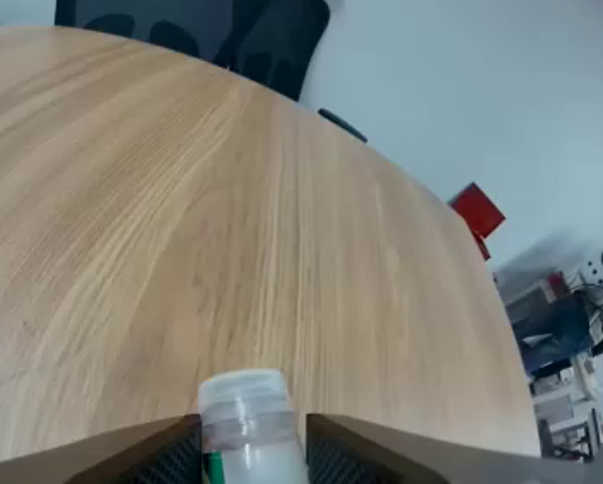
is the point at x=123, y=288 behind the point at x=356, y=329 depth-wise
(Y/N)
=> N
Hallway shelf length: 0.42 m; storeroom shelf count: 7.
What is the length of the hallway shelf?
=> The hallway shelf is 0.42 m long.
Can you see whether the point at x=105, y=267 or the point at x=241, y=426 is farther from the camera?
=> the point at x=105, y=267
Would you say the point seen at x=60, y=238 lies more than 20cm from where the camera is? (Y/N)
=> N
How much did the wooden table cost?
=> Can't tell from the photo
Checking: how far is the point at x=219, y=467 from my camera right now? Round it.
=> 7cm
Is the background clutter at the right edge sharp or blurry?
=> Blurry
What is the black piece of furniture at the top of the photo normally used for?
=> Sitting on
